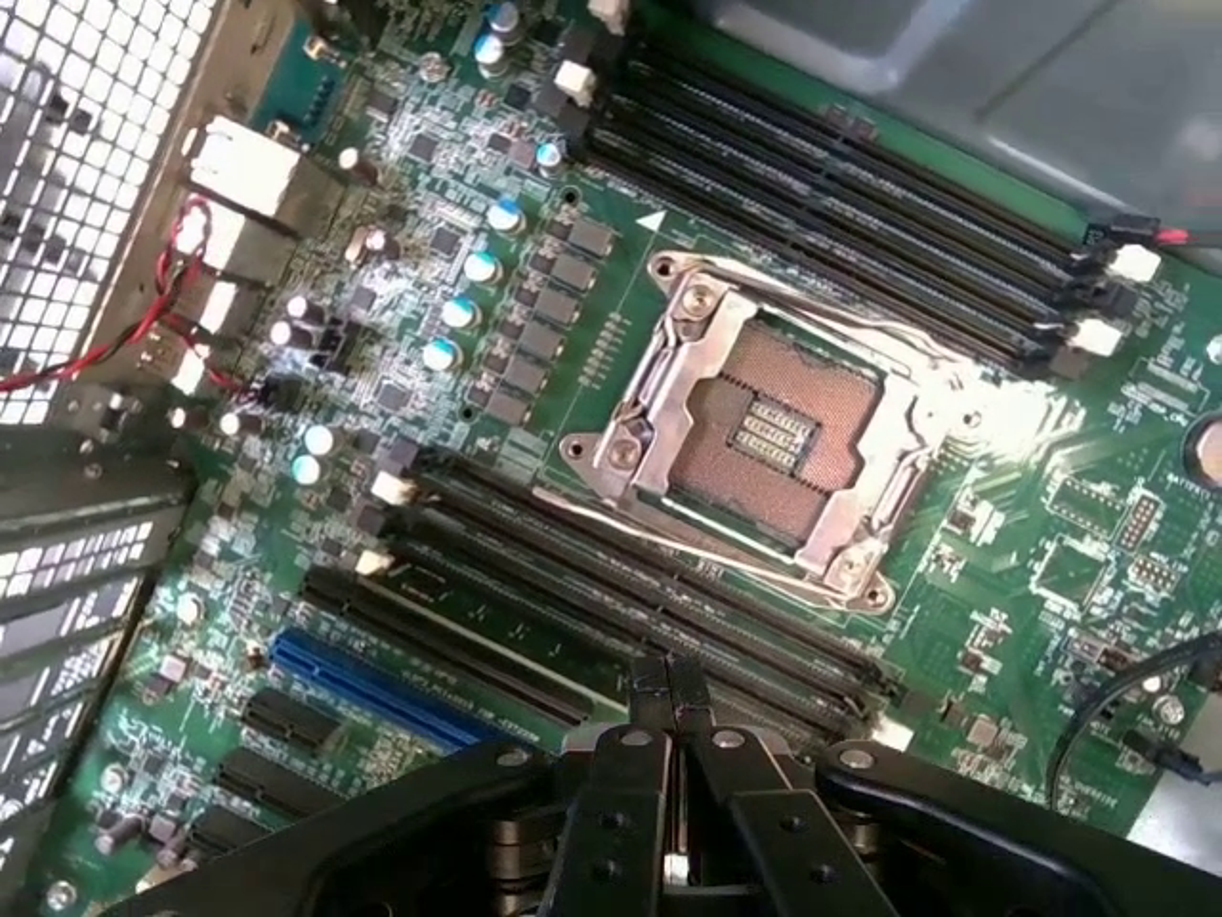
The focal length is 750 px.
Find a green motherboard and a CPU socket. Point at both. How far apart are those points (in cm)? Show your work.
Green motherboard: pixel (1058, 524), depth ~ 20.7 cm
CPU socket: pixel (783, 419), depth ~ 20.7 cm
Gap across the image ~ 8.2 cm
Depth gap = 20.7 - 20.7 = 0.0 cm
Total distance = sqrt(gap across the image**2 + depth gap**2) = sqrt(8.2**2 + 0.0**2) = 8.2 cm
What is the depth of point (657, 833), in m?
0.083
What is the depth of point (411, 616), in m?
0.213
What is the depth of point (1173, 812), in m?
0.210
